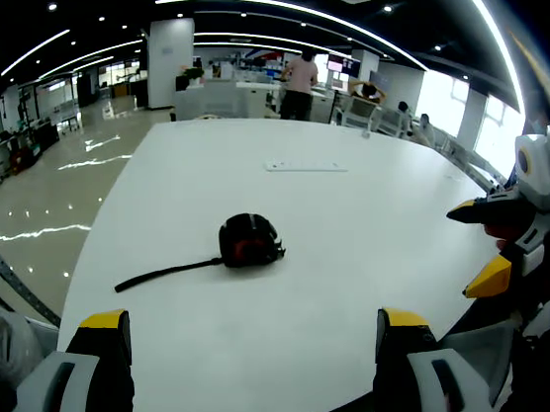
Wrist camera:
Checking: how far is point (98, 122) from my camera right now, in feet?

~11 feet.

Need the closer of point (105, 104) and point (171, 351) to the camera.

Point (171, 351).

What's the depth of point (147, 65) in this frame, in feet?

~13 feet.

